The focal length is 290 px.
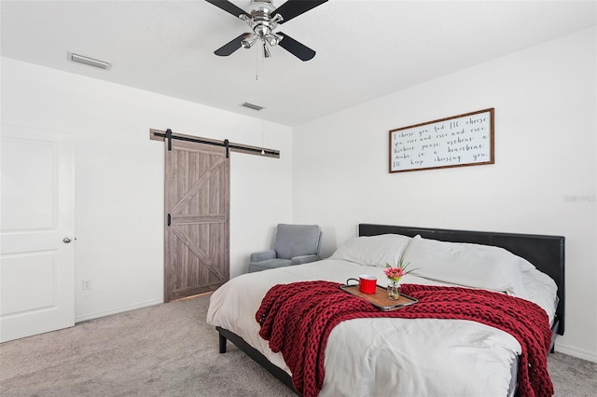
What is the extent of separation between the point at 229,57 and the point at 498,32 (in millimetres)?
2325

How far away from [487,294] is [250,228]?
3.35m

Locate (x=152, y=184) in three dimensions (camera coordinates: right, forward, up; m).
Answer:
(-1.83, 3.65, 0.17)

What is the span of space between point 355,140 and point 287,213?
179cm

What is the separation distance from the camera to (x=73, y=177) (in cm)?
301

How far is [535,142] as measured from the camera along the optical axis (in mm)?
2570

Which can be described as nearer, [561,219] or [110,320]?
[561,219]

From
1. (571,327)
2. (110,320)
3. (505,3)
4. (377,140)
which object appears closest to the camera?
(505,3)

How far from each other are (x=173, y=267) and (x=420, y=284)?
2.99 meters

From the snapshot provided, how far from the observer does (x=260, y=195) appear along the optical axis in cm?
475

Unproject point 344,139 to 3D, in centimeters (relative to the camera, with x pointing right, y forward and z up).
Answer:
(67, 426, 87)

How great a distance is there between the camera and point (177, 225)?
3.83m

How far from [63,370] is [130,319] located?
981 millimetres

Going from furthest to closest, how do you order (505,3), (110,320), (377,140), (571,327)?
(377,140) > (110,320) > (571,327) > (505,3)

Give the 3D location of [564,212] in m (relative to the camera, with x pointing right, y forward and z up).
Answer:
(2.22, 2.43, -0.11)

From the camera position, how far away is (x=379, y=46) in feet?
8.44

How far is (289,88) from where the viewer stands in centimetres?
349

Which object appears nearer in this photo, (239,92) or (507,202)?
(507,202)

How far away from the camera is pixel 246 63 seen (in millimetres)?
2908

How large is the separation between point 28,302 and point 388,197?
155 inches

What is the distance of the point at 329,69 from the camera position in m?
3.01

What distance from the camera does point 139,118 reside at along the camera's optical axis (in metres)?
3.56

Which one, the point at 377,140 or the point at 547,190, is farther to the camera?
the point at 377,140
